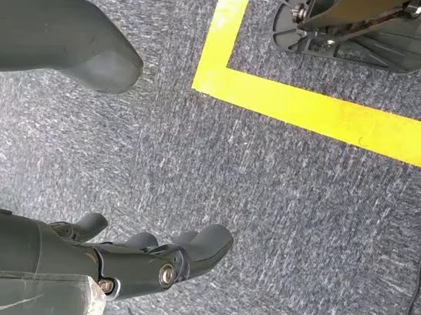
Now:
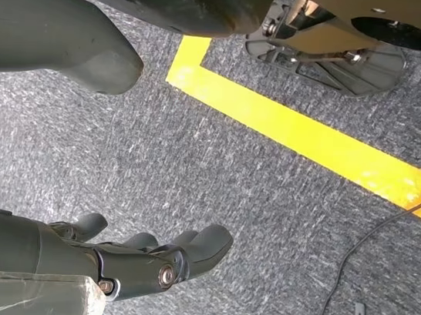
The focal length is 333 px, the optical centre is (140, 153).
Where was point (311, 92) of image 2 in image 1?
[353, 76]
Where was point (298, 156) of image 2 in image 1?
[349, 147]
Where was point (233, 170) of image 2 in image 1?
[276, 171]
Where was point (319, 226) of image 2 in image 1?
[385, 221]
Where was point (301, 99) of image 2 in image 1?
[343, 85]
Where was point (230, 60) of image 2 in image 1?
[258, 57]
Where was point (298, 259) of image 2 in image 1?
[366, 263]
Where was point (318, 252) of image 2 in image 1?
[389, 251]
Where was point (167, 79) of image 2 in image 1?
[193, 86]
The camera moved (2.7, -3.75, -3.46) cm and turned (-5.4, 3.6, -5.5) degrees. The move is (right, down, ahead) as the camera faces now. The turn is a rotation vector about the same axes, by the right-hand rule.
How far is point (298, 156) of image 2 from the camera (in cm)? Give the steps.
Same point in image 1: (349, 147)
Lens distortion: small
Without the rotation = (349, 147) rotated by (5.4, -3.6, 5.5) degrees = (323, 135)
Shift in x = 323 - 298 = 25 px
Pixels from centre = 323 - 140 = 183 px
Depth = (focal length * move right - pixels from centre * move ahead) / shift = (333 * 2.7 - 183 * (-3.46)) / 25 = (899.1 - (-633.18)) / 25 = 1532.28 / 25 = 61.3 cm
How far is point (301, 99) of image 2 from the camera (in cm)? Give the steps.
Same point in image 1: (343, 85)
Lens distortion: small
Without the rotation = (343, 85) rotated by (5.4, -3.6, 5.5) degrees = (326, 73)
Shift in y = 73 - 99 = -26 px
Pixels from centre = 73 - 153 = -80 px
Depth = (focal length * move down - pixels from centre * move ahead) / shift = (333 * (-3.75) - (-80) * (-3.46)) / (-26) = (-1248.75 - 276.8) / (-26) = -1525.55 / (-26) = 58.7 cm
